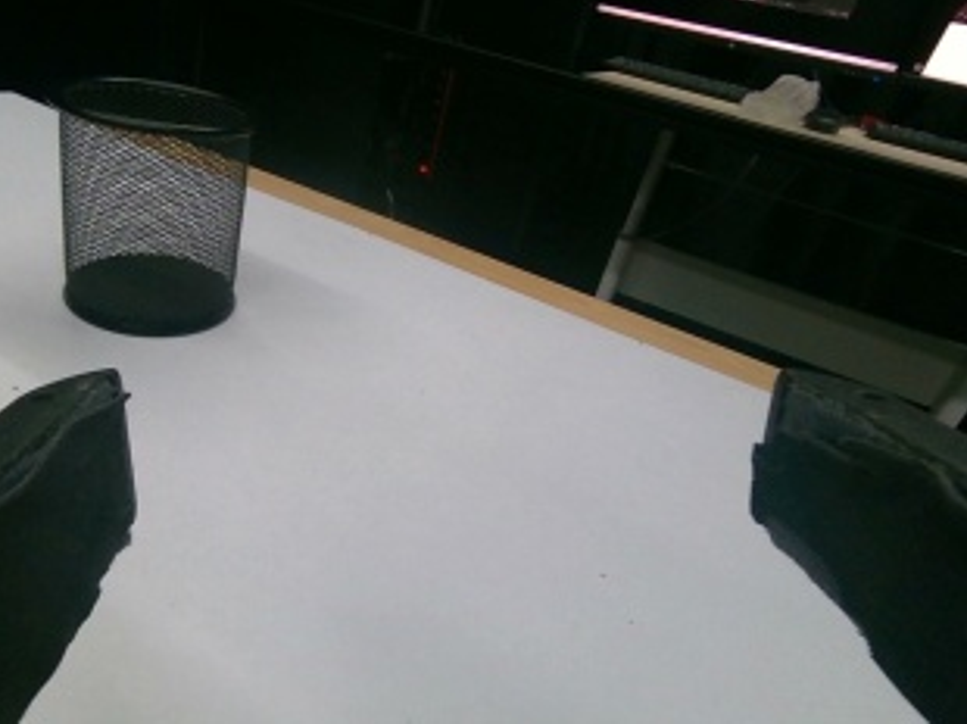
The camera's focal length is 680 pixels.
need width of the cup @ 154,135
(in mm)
Approx. 77 millimeters.
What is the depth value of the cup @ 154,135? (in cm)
Approx. 26.9 centimeters.
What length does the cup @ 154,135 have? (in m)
Approx. 0.125 meters.
